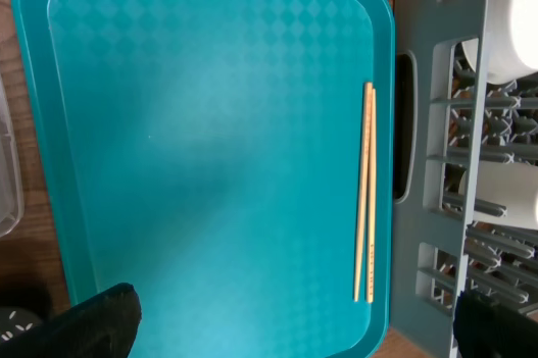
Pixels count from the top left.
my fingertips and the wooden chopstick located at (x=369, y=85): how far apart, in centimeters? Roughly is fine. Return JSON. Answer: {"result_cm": 28}
